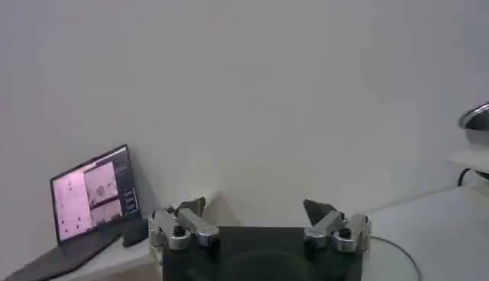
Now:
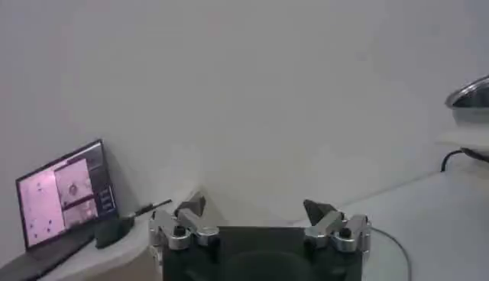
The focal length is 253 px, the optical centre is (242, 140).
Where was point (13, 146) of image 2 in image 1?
[48, 148]
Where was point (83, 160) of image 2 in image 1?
[110, 163]
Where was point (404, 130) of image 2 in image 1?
[419, 144]
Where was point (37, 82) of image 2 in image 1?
[72, 90]
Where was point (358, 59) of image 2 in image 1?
[374, 74]
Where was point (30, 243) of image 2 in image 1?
[62, 238]
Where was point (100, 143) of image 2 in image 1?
[125, 148]
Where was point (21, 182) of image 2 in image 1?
[54, 182]
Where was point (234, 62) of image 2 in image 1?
[253, 74]
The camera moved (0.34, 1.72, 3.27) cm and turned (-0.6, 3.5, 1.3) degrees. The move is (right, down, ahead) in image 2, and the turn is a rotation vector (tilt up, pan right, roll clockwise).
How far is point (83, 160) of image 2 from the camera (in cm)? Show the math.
Match in image 1: (110, 163)
Lens distortion: small
Corrected for the turn = (110, 163) rotated by (0.6, -3.5, -1.3) degrees = (90, 164)
Shift in x = 90 - 83 = 7 px, too small to triangulate
Estimated depth: about 77.0 cm
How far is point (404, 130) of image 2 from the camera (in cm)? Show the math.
Match in image 1: (419, 144)
Lens distortion: small
Corrected for the turn = (419, 144) rotated by (0.6, -3.5, -1.3) degrees = (397, 138)
Shift in y = 138 - 130 = 8 px, too small to triangulate
Estimated depth: about 62.5 cm
